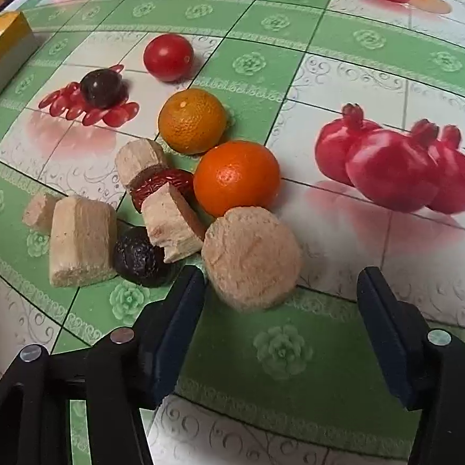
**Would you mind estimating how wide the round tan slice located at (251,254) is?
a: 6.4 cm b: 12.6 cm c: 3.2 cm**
c

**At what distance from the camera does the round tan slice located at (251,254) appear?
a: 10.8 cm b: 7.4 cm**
a

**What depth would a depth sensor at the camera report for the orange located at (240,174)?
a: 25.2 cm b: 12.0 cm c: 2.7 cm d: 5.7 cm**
b

